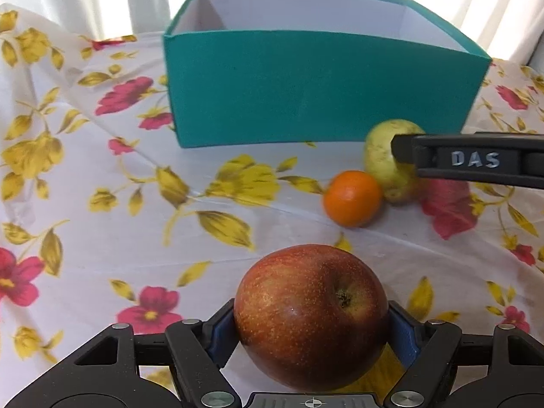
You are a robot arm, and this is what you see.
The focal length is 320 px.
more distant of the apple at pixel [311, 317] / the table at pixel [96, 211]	the table
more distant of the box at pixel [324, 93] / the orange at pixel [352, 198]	the box
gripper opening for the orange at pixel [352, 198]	39 mm
